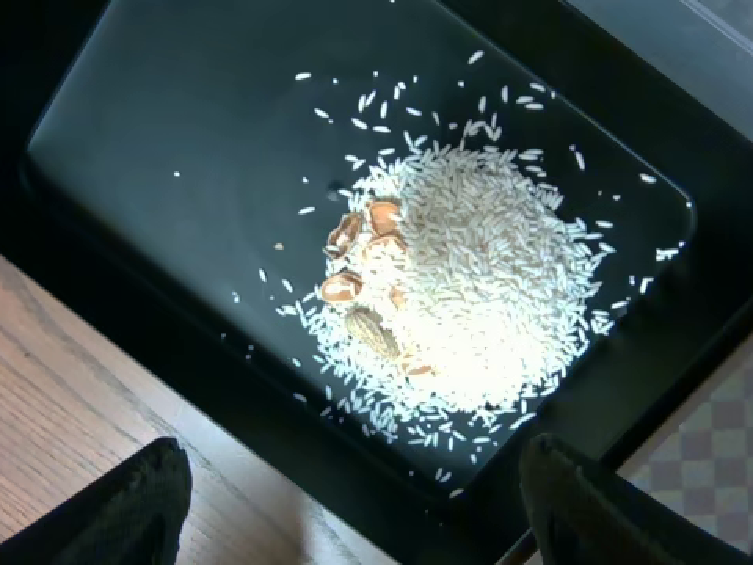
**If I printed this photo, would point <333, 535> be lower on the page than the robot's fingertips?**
Yes.

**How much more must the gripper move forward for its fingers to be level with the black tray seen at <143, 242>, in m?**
0.140 metres in the pointing direction.

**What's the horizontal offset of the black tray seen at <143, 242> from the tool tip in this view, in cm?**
9.2 centimetres to the left, more or less.

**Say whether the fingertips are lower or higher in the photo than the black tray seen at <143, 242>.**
The fingertips are lower in the photo.

